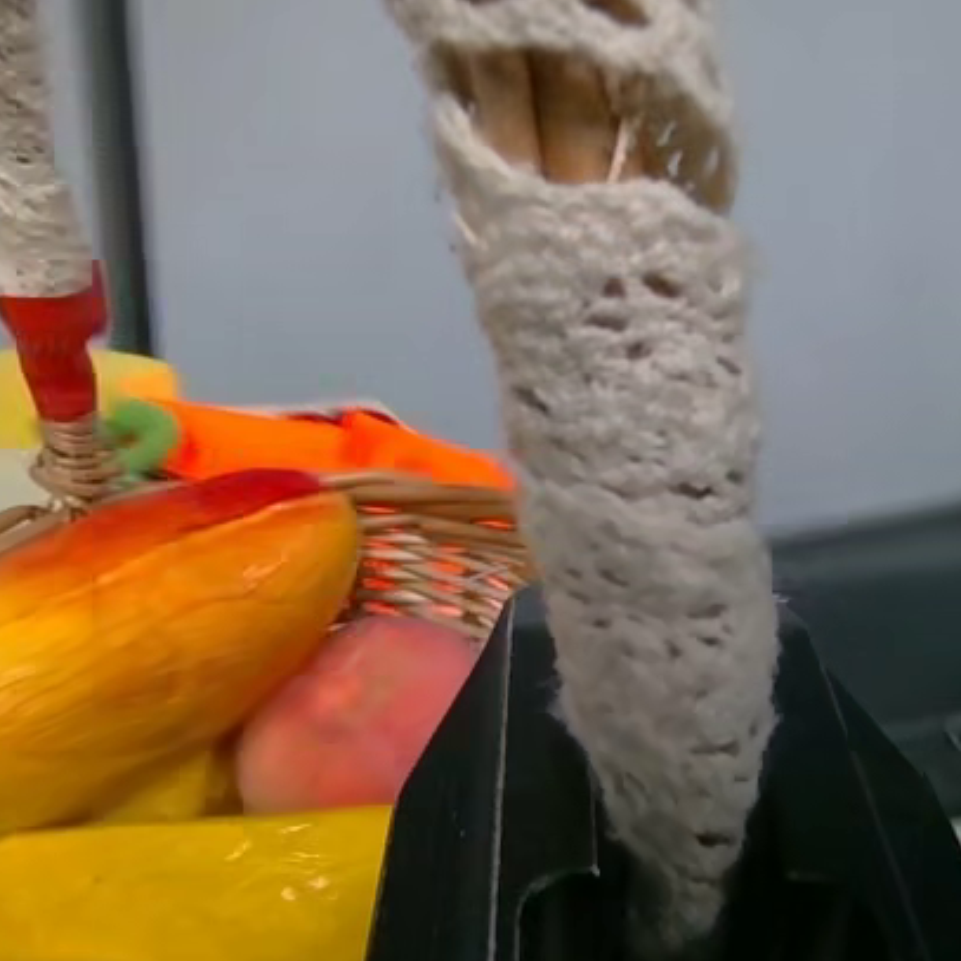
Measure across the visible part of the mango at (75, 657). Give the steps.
True size ≈ 5.4 cm
Edges: (17, 548), (141, 781)
Apparent size = √((141 − 17)² + (781 − 548)²) = 264 px
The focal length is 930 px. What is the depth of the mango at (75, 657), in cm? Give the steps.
Depth = focal length × true size ÷ apparent size = 930 × 5.4 ÷ 264 = 19.0 cm
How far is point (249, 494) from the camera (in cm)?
21.5
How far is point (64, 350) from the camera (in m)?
0.20
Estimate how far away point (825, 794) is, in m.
0.06
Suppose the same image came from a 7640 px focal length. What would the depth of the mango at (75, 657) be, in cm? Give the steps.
Depth = focal length × true size ÷ apparent size = 7640 × 5.4 ÷ 264 = 156.3 cm
